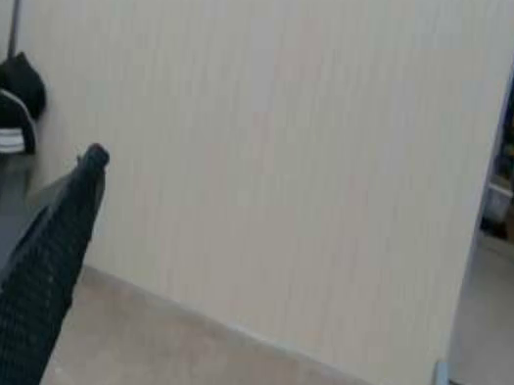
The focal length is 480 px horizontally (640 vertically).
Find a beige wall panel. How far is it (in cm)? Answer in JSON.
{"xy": [275, 73], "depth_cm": 120.8}
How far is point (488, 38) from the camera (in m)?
1.128
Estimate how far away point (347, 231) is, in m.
1.219
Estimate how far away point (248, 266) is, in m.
1.264
